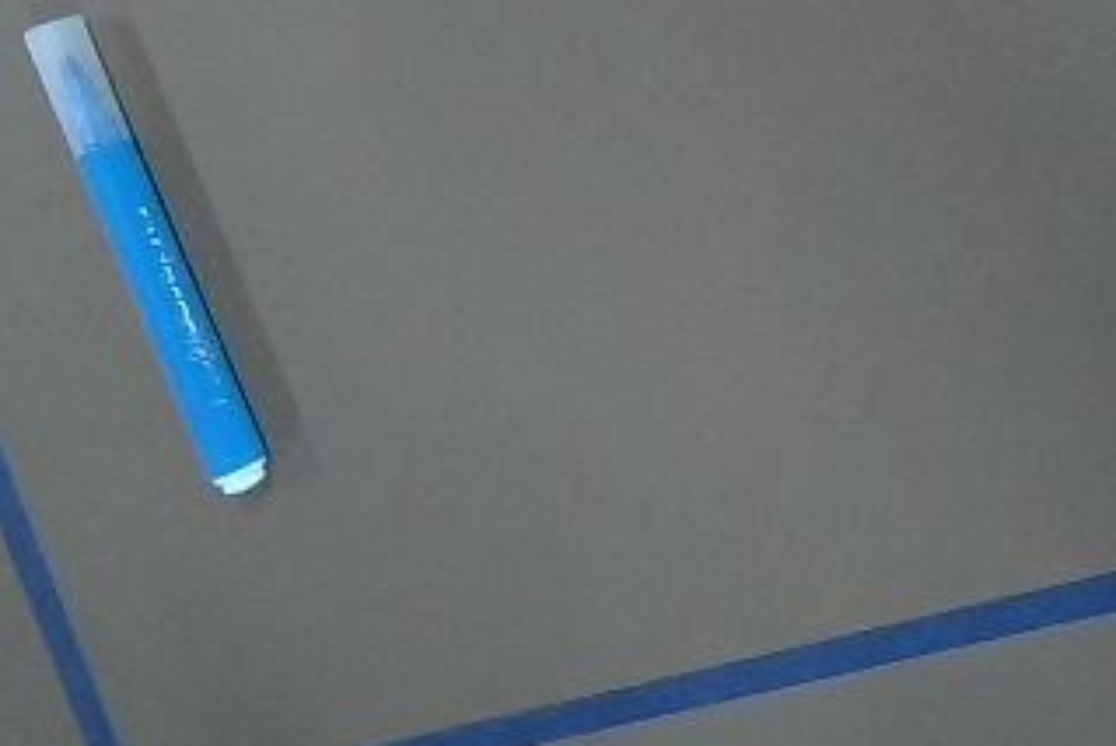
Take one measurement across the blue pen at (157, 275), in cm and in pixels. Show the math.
Real size ≈ 13.3 cm
Edge pixels: (51, 23), (247, 488)
Apparent size = √((247 − 51)² + (488 − 23)²) = 505 px
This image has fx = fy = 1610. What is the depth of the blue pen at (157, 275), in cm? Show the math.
Depth = focal length × real size / apparent size = 1610 × 13.3 / 505 = 42.4 cm
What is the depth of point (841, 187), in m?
0.394
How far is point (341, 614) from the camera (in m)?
0.439
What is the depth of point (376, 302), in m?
0.425
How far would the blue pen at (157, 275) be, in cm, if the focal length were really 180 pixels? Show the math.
Depth = focal length × real size / apparent size = 180 × 13.3 / 505 = 4.7 cm
